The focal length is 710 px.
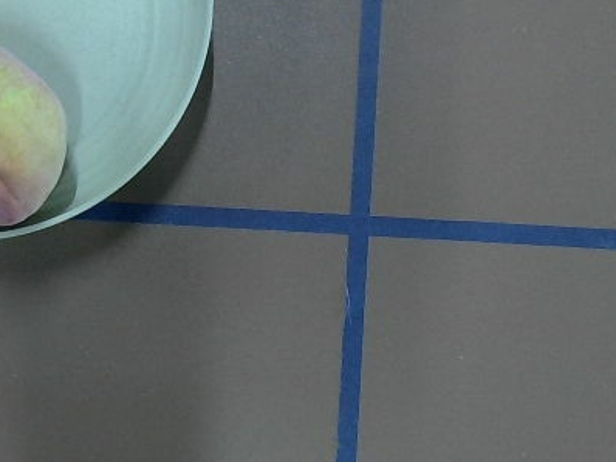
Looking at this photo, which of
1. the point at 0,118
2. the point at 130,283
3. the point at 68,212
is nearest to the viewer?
the point at 0,118

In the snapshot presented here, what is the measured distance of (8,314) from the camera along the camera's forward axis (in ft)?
1.15

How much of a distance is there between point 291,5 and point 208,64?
0.05 meters

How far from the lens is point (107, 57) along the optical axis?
36.1 centimetres

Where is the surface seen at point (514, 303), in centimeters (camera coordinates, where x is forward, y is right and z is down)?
(37.3, 10.5, 3.7)

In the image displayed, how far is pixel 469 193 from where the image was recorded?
377 millimetres

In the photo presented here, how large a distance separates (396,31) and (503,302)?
0.492 feet

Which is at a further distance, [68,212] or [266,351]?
[266,351]

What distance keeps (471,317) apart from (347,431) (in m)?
0.09

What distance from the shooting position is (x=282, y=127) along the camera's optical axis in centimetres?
37.2

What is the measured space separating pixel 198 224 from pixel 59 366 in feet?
0.33

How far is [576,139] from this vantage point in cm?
38.5

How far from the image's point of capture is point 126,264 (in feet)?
1.18

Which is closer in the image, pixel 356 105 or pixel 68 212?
pixel 68 212

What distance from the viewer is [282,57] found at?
0.38 m

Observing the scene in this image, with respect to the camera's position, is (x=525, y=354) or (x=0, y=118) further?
(x=525, y=354)

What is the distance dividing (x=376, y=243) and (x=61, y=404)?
0.18 metres

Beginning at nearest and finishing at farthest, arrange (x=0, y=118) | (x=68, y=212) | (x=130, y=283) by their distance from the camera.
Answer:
(x=0, y=118) < (x=68, y=212) < (x=130, y=283)

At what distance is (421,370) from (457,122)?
128 millimetres

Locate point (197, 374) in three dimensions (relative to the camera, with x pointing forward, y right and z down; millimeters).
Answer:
(356, -56, 73)

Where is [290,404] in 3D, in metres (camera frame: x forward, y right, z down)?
(0.358, -0.009, 0.088)

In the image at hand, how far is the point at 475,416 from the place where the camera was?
366 mm

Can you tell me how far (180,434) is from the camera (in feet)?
1.16
